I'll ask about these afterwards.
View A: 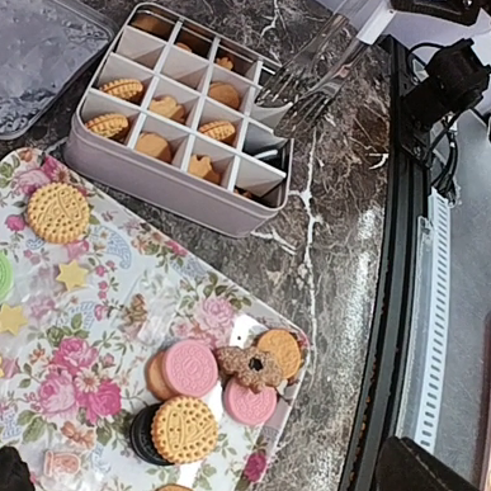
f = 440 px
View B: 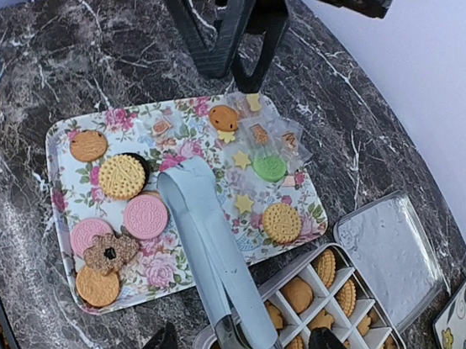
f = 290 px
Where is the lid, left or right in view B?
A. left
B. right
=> B
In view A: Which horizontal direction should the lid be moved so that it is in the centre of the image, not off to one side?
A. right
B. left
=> A
